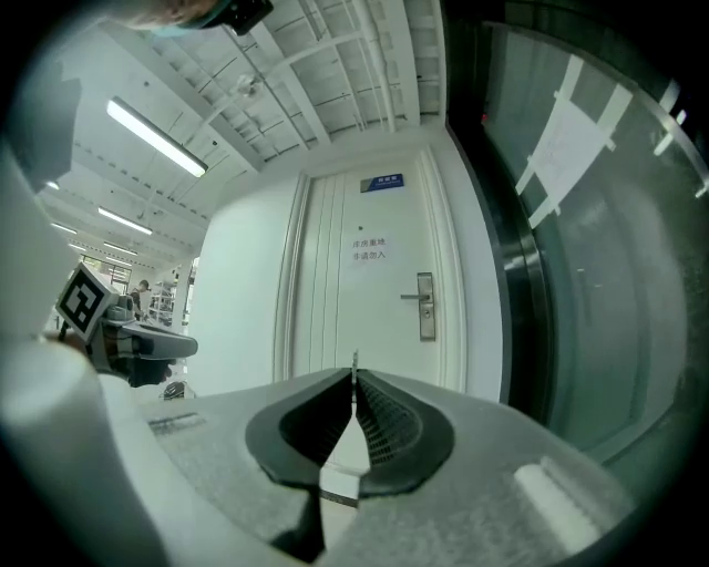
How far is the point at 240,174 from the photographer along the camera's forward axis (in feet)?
5.522

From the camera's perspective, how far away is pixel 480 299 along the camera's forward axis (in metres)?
0.669

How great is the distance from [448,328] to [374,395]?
736 mm

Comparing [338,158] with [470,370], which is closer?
[470,370]

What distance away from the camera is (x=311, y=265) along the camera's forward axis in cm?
103.7

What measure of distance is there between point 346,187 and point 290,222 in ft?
1.520

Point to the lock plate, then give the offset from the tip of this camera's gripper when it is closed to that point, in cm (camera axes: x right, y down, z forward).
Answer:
(425,306), offset (35.0, 5.7, 66.1)

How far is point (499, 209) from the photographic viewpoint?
643 mm

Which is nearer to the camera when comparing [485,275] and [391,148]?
[485,275]

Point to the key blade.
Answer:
(355, 360)

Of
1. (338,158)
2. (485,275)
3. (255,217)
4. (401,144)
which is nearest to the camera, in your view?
(485,275)

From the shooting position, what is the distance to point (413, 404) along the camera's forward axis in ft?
0.207

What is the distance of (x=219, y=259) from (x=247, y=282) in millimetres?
585

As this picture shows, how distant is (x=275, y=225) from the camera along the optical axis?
46.46 inches

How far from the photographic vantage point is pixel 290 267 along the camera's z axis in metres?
1.047

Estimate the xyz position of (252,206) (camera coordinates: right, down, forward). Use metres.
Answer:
(-0.978, -0.734, 1.375)

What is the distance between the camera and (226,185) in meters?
1.778

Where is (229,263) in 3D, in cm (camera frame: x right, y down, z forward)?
(-110.2, -18.0, 128.1)

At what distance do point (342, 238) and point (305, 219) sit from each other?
1.171ft
